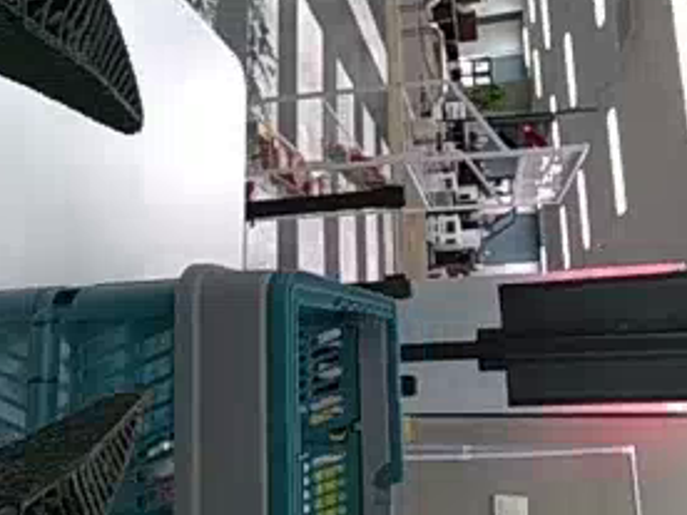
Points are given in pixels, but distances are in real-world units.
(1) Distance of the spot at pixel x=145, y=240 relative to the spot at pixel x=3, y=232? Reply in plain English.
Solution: A string stretched from the spot at pixel x=3, y=232 to the spot at pixel x=145, y=240 would measure 0.18 m.
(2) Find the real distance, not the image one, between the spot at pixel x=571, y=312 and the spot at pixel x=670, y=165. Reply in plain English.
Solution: The spot at pixel x=571, y=312 and the spot at pixel x=670, y=165 are 3.64 m apart.
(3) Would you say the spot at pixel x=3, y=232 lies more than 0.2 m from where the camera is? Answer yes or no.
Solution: yes
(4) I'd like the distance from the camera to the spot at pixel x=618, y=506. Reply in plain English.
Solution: The estimated depth of the spot at pixel x=618, y=506 from the camera is 1.92 m.
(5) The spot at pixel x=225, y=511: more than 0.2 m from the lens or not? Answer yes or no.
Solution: yes
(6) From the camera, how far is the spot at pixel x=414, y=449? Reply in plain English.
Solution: The depth at the spot at pixel x=414, y=449 is 2.14 m.
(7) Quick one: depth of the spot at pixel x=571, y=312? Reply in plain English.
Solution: The z-distance from the camera to the spot at pixel x=571, y=312 is 1.42 m.
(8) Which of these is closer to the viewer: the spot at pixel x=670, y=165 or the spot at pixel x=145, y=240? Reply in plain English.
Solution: For the spot at pixel x=670, y=165 versus the spot at pixel x=145, y=240, closer to the camera is the spot at pixel x=145, y=240.
